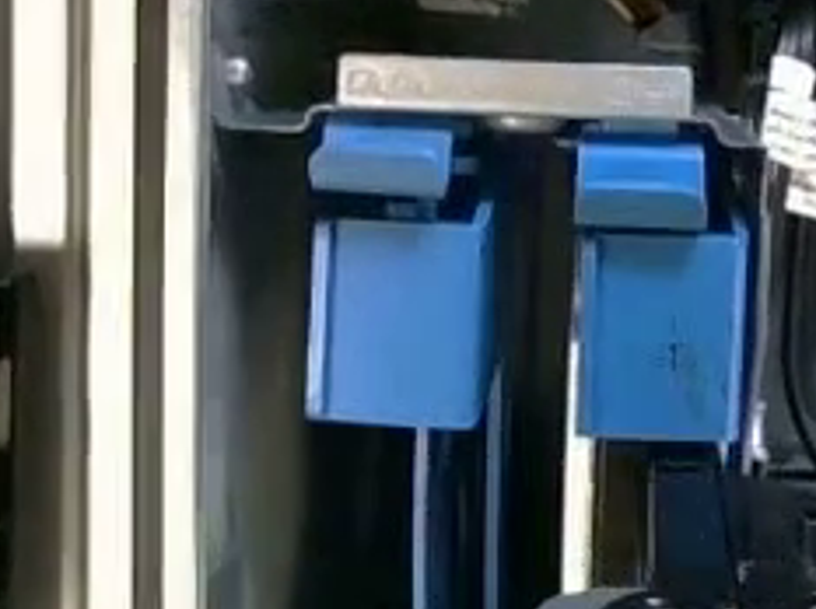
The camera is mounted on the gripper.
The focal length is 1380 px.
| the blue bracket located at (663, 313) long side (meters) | 0.039 |
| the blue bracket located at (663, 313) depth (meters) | 0.174 |
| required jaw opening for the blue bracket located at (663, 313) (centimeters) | 2.2 |
